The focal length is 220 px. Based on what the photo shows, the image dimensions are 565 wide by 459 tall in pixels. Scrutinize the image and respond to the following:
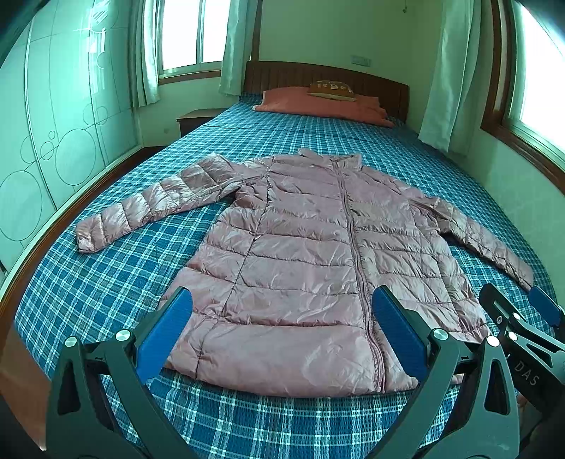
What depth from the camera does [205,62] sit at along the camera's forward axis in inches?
59.82

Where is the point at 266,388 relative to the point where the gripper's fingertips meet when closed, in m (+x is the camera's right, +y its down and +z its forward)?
(-0.015, 0.120, 0.043)

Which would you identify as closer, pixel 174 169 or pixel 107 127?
pixel 174 169

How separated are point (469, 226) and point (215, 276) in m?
0.596

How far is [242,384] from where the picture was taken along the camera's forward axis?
17.7 centimetres

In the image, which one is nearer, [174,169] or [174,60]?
[174,169]

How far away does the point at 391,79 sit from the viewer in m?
1.306

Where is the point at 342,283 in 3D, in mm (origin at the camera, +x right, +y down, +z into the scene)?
(85, 74, 296)

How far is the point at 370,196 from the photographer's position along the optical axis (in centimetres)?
48.9

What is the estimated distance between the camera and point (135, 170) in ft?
1.914

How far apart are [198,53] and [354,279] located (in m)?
2.271

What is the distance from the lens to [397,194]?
0.503 m

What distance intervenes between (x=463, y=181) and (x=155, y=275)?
3.670 ft

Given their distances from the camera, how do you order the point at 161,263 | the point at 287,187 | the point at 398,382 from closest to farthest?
1. the point at 398,382
2. the point at 161,263
3. the point at 287,187

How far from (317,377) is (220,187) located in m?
0.397

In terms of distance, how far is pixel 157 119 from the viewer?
1.821 metres

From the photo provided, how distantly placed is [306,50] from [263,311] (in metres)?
1.873

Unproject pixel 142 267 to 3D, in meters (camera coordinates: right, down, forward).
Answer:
(-0.235, 0.062, 0.311)

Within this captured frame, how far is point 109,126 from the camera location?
58.01 inches

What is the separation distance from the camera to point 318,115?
3.926 ft

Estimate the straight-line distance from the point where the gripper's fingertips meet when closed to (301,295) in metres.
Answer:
0.155

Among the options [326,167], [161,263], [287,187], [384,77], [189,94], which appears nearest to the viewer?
[161,263]

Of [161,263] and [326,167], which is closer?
[161,263]

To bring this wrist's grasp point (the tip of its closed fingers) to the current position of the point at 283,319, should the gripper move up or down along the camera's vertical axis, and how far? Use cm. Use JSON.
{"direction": "down", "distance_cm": 7.1}

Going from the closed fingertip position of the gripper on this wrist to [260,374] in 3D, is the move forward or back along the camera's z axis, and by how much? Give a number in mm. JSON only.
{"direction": "forward", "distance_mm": 54}

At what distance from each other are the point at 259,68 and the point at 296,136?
1.091 meters

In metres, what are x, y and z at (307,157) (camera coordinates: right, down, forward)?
(0.074, -0.215, 0.619)
